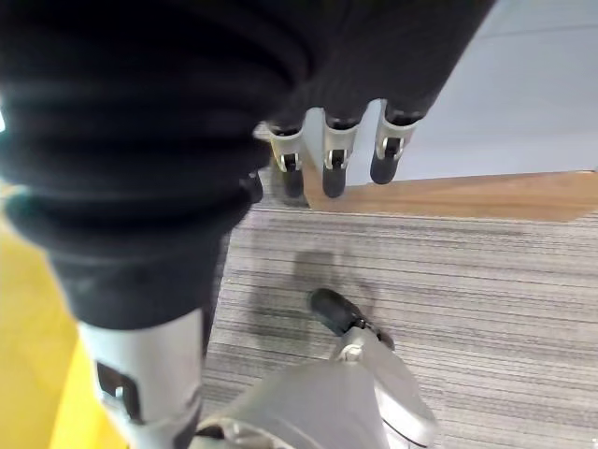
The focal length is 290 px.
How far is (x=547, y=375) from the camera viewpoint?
0.48 metres

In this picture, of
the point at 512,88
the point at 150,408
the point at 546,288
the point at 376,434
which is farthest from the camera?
the point at 546,288

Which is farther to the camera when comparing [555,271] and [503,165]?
[555,271]

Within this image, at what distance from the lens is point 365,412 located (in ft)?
0.61

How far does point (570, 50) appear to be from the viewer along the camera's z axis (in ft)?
0.72

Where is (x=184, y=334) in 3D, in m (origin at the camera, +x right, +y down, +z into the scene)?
(-0.024, 0.022, 0.071)

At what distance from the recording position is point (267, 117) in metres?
0.07

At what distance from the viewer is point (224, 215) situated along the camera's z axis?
6.6 centimetres

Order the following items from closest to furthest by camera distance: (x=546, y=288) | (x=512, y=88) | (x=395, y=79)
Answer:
(x=395, y=79) → (x=512, y=88) → (x=546, y=288)

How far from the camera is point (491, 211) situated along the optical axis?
52.5cm

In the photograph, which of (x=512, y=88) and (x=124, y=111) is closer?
(x=124, y=111)

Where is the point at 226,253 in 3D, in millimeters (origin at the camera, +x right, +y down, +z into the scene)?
(-130, 28, 659)

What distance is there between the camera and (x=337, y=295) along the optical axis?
57.4 cm

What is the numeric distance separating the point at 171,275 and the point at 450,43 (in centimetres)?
9.5

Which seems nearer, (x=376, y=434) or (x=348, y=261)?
(x=376, y=434)

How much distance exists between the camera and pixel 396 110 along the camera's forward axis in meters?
0.13

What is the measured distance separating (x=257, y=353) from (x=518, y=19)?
22.91 inches

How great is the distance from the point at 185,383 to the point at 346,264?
535 millimetres

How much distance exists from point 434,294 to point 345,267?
0.545ft

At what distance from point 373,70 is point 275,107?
0.131ft

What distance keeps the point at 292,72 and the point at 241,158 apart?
0.079 ft

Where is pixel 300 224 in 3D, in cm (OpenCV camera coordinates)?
(3.3, -3.3, 63.3)

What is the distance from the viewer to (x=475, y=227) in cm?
55.3
